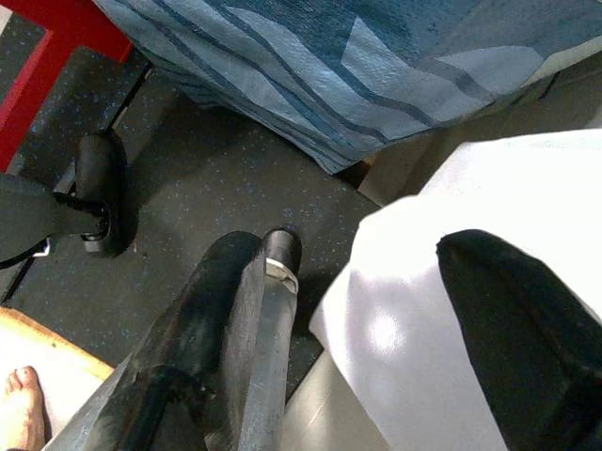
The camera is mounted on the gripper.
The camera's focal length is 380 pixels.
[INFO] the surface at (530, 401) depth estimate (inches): 2.6
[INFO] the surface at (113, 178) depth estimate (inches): 23.8
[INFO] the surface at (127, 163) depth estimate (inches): 24.4
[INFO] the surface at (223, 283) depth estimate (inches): 2.7
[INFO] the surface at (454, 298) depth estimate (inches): 3.8
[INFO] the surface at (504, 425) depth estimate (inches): 2.9
